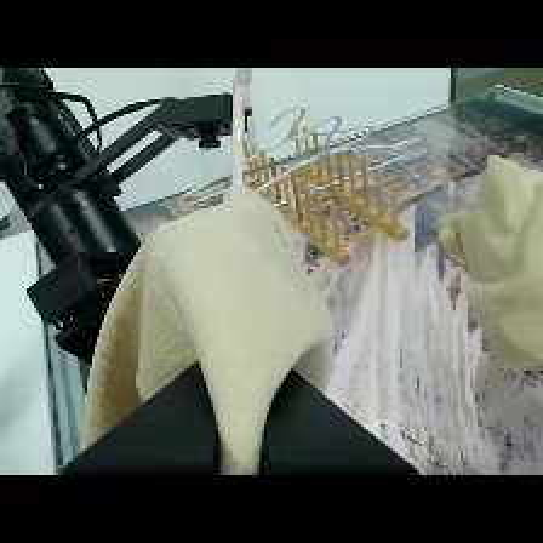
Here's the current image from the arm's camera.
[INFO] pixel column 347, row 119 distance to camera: 1163 mm
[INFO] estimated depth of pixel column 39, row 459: 631 mm
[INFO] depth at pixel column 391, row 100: 1171 mm
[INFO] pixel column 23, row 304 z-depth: 929 mm
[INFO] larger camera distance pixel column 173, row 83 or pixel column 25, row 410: Pixel column 173, row 83
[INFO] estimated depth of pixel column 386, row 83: 1150 mm
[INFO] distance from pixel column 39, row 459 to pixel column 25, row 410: 95 mm
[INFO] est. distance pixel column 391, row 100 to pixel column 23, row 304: 843 mm
